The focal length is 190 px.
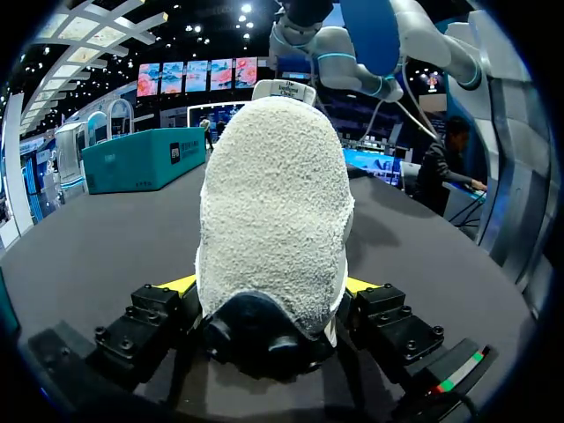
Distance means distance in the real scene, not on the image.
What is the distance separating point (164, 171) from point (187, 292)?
0.402m

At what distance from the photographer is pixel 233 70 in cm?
412.1

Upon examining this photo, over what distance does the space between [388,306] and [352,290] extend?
22mm

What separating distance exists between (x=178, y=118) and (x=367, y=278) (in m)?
5.995

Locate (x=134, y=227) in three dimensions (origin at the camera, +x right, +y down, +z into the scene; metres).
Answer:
(-0.206, 0.024, 0.213)

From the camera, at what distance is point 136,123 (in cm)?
426.9

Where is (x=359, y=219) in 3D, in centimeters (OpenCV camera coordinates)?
(12.4, 1.3, 26.0)

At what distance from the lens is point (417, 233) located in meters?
0.218

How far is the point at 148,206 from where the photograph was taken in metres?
0.282

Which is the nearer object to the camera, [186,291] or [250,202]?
[250,202]

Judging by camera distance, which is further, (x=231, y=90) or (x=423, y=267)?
(x=231, y=90)

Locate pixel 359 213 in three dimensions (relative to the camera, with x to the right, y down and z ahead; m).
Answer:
(0.135, 0.004, 0.280)

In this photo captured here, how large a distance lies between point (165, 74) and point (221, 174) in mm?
6426

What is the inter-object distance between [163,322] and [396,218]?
1.071 feet

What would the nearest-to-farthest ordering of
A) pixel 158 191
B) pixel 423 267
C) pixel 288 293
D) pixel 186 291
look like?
pixel 288 293 → pixel 186 291 → pixel 423 267 → pixel 158 191

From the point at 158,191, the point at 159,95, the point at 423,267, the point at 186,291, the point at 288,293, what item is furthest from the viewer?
the point at 159,95

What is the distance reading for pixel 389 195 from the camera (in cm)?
38.1

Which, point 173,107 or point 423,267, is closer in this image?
point 423,267

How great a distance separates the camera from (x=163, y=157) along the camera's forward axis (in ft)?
1.225

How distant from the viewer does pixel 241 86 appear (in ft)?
14.474

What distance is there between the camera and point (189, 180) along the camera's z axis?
1.448 ft

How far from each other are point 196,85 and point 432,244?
19.624ft

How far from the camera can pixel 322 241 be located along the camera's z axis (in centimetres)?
5.4
